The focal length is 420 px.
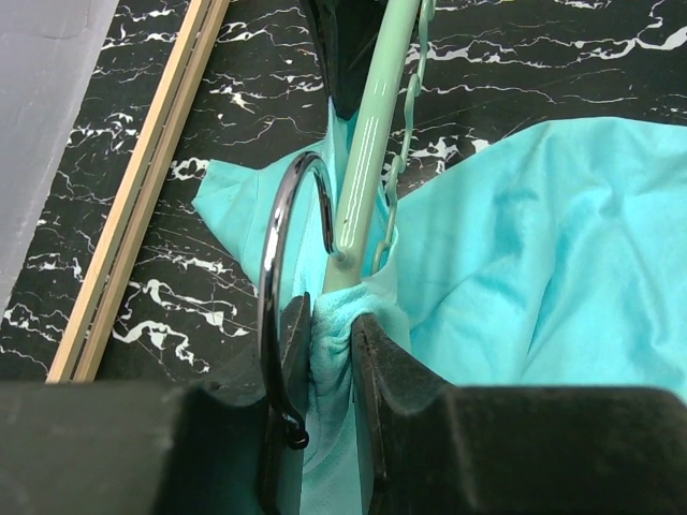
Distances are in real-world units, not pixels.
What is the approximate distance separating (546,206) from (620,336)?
10.5 cm

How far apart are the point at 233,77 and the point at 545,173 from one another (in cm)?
32.3

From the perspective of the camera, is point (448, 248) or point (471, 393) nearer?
point (471, 393)

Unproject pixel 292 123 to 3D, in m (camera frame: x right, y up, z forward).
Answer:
(-0.042, 0.134, 0.412)

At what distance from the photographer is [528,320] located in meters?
0.31

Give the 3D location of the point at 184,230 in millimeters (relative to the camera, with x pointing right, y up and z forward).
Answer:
(-149, 30, 415)

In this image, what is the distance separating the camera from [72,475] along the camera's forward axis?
30mm

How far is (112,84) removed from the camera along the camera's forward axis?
1.606 ft

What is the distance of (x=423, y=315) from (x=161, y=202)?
286 mm

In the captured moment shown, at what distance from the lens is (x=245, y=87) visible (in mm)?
437

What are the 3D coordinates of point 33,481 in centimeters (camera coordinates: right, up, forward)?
(-2.2, -1.6, 3.0)

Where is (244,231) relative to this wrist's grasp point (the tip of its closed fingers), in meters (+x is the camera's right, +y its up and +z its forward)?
(-0.083, 0.046, 0.241)

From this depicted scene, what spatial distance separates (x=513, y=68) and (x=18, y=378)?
564 mm

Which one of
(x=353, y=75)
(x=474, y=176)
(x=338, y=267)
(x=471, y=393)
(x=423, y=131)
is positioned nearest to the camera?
(x=471, y=393)

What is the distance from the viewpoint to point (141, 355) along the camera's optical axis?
0.39 metres

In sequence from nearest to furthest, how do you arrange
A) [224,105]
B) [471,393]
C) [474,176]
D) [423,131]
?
[471,393], [474,176], [423,131], [224,105]

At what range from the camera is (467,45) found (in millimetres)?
384

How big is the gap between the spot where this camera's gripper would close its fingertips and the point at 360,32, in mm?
202

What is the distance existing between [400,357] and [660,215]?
1.008 ft

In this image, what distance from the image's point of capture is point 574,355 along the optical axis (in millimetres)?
300

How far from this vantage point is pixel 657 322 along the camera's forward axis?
0.28 meters

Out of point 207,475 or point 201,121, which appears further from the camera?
point 201,121

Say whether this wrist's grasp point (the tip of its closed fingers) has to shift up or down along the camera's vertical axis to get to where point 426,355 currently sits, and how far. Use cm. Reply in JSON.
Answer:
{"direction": "down", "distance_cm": 5.3}

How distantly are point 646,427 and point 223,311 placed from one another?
1.226 ft

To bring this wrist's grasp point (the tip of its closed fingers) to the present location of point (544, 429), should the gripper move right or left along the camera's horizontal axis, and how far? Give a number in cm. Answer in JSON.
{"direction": "right", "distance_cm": 1.8}

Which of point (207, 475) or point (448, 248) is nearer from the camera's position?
point (207, 475)

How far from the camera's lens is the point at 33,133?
465mm
